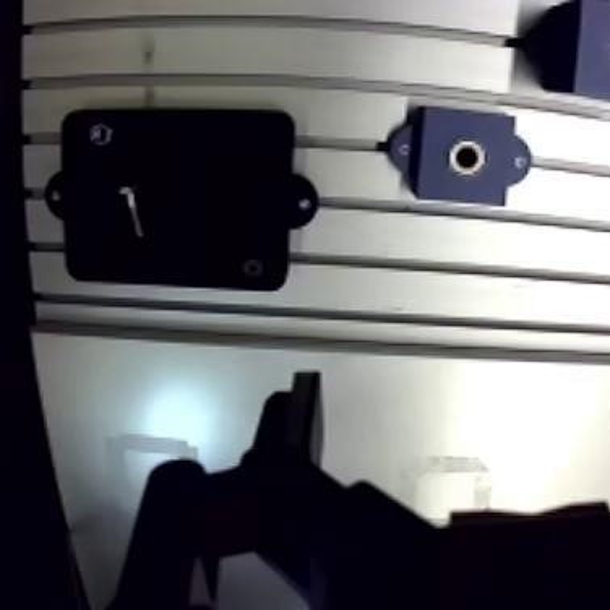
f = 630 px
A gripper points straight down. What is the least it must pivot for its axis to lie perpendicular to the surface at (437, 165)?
approx. 2 degrees

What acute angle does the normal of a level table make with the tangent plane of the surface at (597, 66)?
approx. 89 degrees

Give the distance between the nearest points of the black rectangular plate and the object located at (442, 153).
approx. 8.0 centimetres

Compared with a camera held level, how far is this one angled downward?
approx. 71 degrees

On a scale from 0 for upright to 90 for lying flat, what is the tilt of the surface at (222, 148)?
approx. 89 degrees

